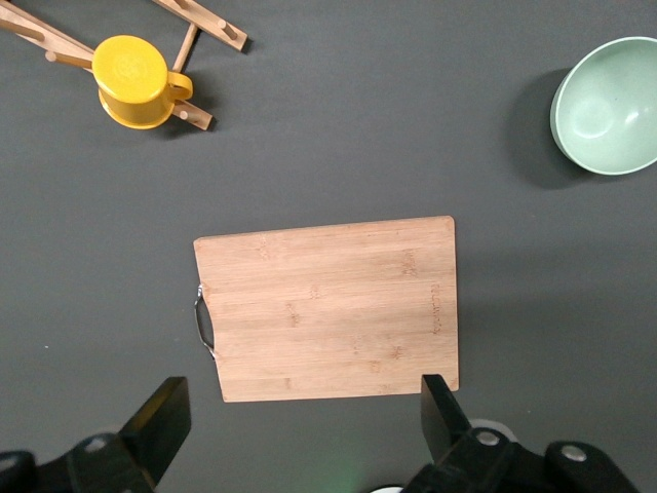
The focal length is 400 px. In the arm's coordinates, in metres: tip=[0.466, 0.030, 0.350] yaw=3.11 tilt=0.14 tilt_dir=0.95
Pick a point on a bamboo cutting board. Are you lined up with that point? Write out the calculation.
Bamboo cutting board: at (329, 307)
Where the gripper would land: (345, 243)
Offset right in the picture ≈ -0.022 m
Offset up in the picture ≈ -0.086 m
Picture right, in the arm's axes = (cos(yaw), sin(yaw)) = (cos(3.11), sin(3.11)) = (-1.000, 0.032)
Picture up, in the arm's axes = (-sin(yaw), cos(yaw)) = (-0.032, -1.000)
Move = offset right * picture right + offset up * picture up = -0.022 * (-1.000, 0.032) + (-0.086) * (-0.032, -1.000) = (0.025, 0.085) m
Target = tip + move = (0.466, 0.030) + (0.025, 0.085) = (0.491, 0.115) m
Distance to move = sqrt(0.025^2 + 0.085^2) = 0.089 m
Lined up (within 0.02 m)? 0.089 >= 0.02, so no
